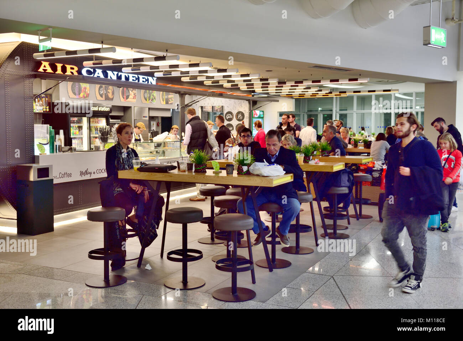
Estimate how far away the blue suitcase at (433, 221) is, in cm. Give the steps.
Edges: (434, 214), (434, 230)
True size ≈ 24.0 cm
Size in the image = 230 - 214 = 16 px
Focal length ≈ 430 px
Distance = focal length · true size / size in the image = 430 · 24.0 / 16 = 645.0 cm
